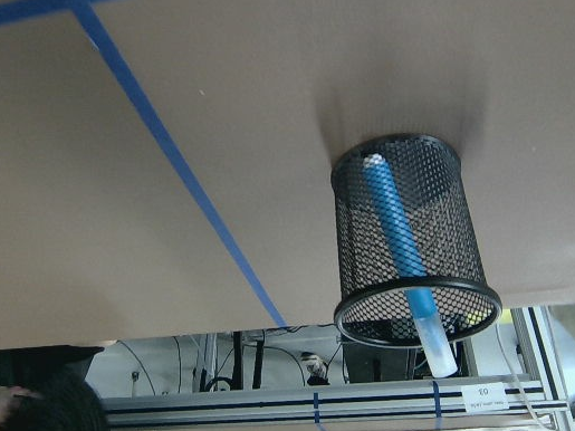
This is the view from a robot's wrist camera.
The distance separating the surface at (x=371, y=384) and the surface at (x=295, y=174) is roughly 0.886 m.
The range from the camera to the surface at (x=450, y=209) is 0.285 m.
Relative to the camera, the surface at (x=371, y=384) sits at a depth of 1.116 m.
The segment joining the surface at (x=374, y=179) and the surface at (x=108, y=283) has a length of 0.290 m.
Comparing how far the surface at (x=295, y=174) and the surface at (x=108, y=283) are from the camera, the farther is the surface at (x=108, y=283).
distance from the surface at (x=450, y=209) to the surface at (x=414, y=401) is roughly 0.896 m
